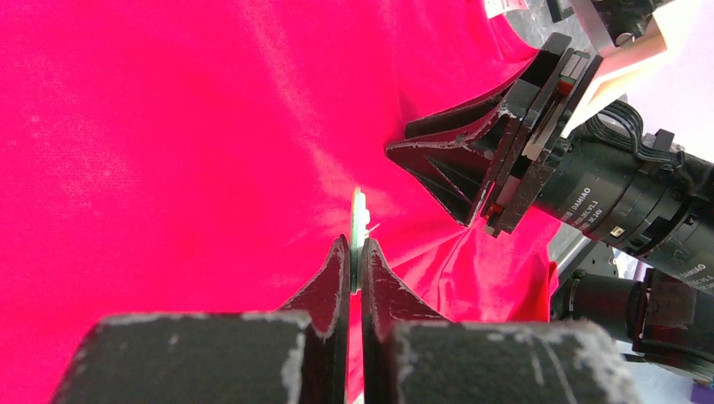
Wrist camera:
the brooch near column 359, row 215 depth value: 13.5 centimetres
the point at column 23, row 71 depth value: 15.9 centimetres
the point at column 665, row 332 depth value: 30.5 centimetres
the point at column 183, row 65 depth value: 19.4 centimetres
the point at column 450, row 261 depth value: 29.8 centimetres
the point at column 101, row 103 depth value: 17.4 centimetres
